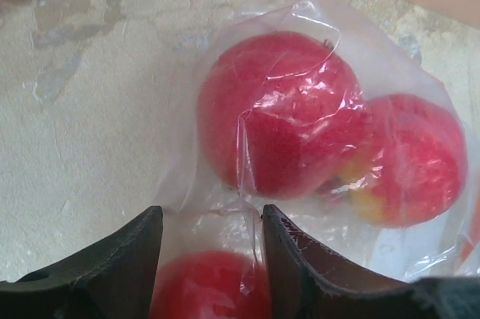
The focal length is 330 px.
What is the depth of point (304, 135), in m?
0.138
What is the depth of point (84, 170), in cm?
16.7
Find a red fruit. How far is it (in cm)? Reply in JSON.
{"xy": [279, 90], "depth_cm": 13.6}
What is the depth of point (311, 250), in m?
0.092
